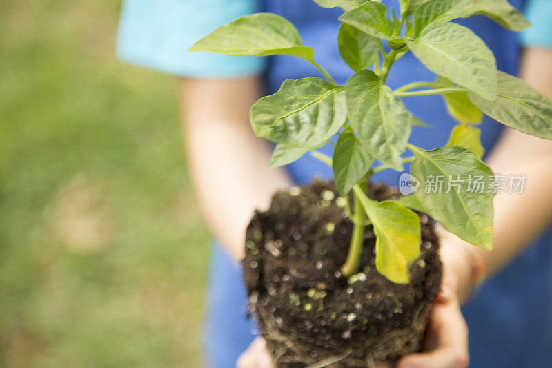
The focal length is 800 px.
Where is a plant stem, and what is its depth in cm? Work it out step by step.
Position in the image: (356, 235)
Edge pixels: (350, 275), (363, 180)
Size in pixels = sqrt((363 - 350)^2 + (275 - 180)^2) = 96 px
Real size: about 5.3 cm
Depth = focal length * real size / size in pixels = 800 * 5.3 / 96 = 44.2 cm
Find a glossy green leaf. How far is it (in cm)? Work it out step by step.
Position in the image: (254, 38)
Edge pixels: (190, 49), (300, 38)
Size in pixels = sqrt((300 - 190)^2 + (49 - 38)^2) = 111 px
Real size: about 5.2 cm
Depth = focal length * real size / size in pixels = 800 * 5.2 / 111 = 37.5 cm
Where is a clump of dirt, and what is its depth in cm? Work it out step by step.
Position in the image: (321, 288)
Edge pixels: (249, 225), (420, 345)
Size in pixels = sqrt((420 - 249)^2 + (345 - 225)^2) = 209 px
Real size: about 11.9 cm
Depth = focal length * real size / size in pixels = 800 * 11.9 / 209 = 45.6 cm
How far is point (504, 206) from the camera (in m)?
0.528
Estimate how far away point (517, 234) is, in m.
0.541
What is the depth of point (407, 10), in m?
0.375
